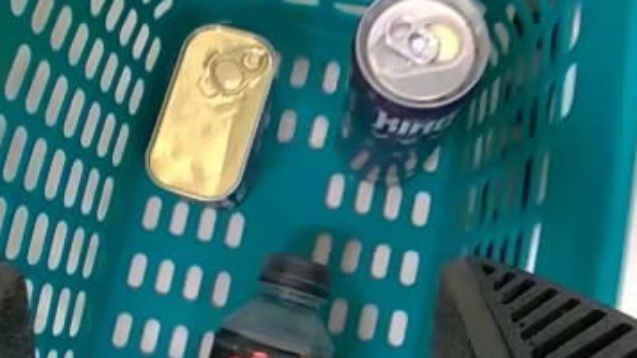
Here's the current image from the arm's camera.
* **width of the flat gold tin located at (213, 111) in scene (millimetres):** 56
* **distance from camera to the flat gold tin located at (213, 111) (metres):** 0.39
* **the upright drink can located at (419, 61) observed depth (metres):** 0.29
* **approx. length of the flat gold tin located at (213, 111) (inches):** 4
